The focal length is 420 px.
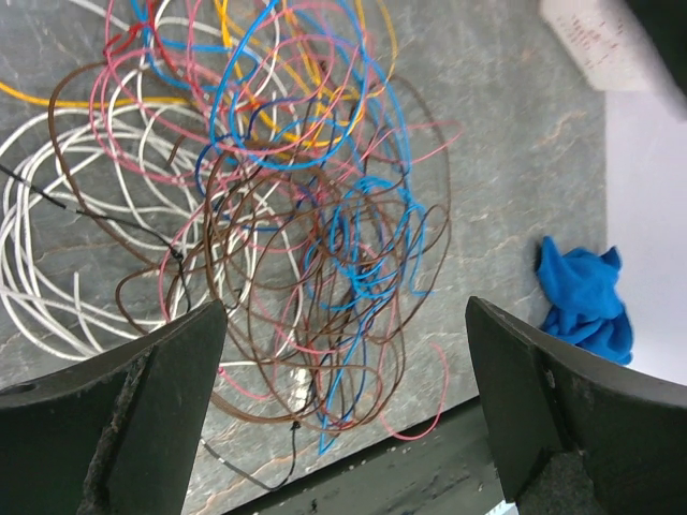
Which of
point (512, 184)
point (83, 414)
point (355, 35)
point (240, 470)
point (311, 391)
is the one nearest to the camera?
point (83, 414)

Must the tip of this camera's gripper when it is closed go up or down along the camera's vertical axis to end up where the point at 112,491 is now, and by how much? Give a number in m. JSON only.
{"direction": "down", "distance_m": 0.026}

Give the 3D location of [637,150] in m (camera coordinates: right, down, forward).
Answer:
(0.455, -0.171, 0.658)

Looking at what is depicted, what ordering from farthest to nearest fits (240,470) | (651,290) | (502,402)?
(651,290), (240,470), (502,402)

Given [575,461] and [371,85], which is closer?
[575,461]

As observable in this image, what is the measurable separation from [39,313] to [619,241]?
764 millimetres

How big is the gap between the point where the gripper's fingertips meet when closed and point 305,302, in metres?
0.13

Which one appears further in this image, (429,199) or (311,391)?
(429,199)

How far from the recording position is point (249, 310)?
228mm

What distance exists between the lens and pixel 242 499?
25.1cm

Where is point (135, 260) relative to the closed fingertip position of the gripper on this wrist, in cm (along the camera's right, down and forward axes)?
(-10.6, -1.8, 6.2)

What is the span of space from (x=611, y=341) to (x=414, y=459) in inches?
14.62

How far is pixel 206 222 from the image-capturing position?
201 millimetres

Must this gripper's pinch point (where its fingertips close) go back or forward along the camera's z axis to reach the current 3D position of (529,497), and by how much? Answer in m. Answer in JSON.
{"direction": "back", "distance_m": 0.051}

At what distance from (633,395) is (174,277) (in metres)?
0.21

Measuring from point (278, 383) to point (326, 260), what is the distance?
0.09m

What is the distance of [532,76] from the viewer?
493mm

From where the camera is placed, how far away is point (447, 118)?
38.2 centimetres

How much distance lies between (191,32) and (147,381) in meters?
0.20

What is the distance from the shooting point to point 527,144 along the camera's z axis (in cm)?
48.7

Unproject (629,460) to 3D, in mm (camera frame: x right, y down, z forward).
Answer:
(43, 31, 64)

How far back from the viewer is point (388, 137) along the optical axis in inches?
13.04

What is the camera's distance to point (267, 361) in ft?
0.84

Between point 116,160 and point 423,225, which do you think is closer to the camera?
point 116,160

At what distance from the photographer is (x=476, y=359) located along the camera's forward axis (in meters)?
0.14

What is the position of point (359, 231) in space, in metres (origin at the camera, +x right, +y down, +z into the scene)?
(0.007, -0.020, 0.309)

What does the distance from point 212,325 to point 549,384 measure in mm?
99
